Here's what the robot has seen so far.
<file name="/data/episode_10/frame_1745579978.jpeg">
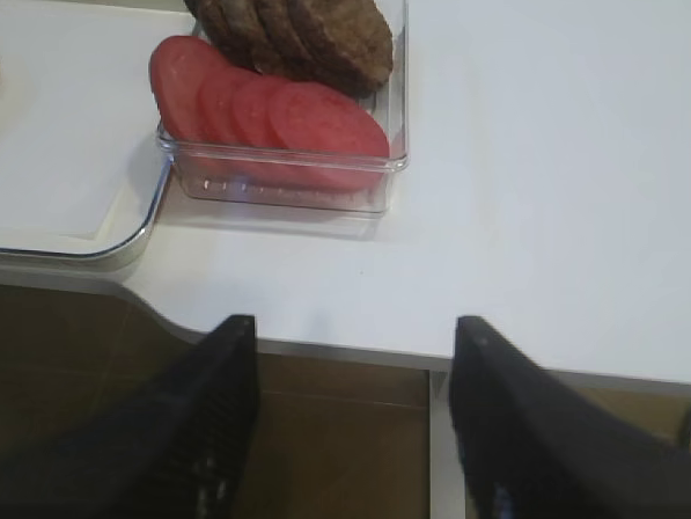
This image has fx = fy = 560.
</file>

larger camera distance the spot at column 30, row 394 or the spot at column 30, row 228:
the spot at column 30, row 394
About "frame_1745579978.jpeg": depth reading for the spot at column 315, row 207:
33.3 cm
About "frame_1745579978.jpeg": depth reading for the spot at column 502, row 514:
8.9 cm
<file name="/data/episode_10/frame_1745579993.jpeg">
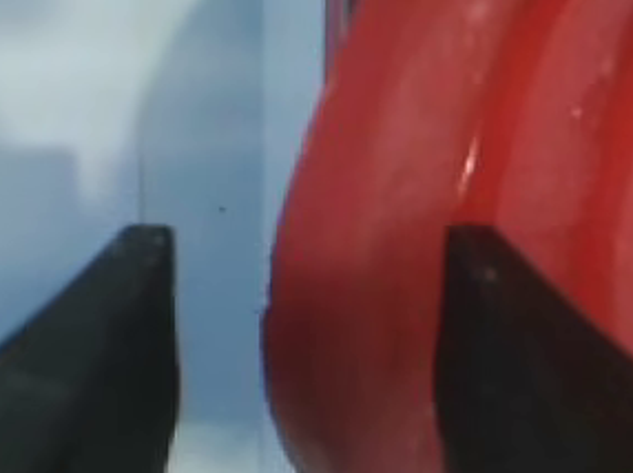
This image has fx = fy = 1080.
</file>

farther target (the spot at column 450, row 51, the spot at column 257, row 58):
the spot at column 257, row 58
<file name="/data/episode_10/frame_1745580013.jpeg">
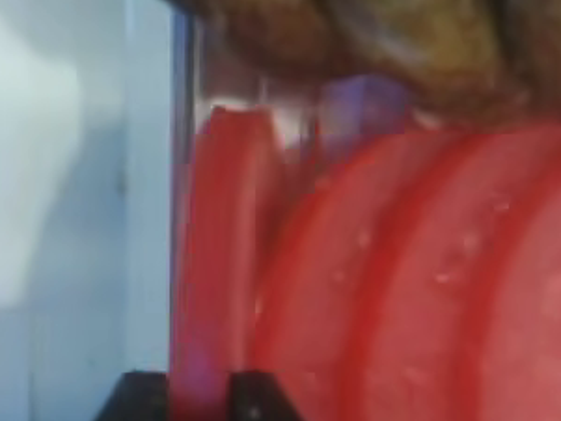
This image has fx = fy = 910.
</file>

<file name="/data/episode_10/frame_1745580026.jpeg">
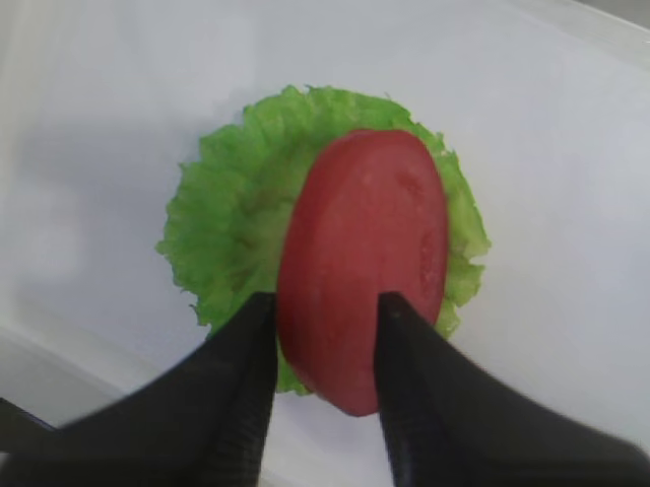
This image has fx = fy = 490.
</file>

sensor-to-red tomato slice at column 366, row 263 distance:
11.7 cm
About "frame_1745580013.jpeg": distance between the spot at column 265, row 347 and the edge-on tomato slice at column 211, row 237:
2.8 cm
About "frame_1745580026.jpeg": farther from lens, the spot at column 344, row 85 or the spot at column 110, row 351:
the spot at column 110, row 351
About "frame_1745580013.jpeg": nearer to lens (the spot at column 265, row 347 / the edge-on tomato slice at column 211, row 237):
the edge-on tomato slice at column 211, row 237
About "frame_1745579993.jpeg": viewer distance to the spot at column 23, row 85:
16.4 cm
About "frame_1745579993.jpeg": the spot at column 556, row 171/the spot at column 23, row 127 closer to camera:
the spot at column 556, row 171
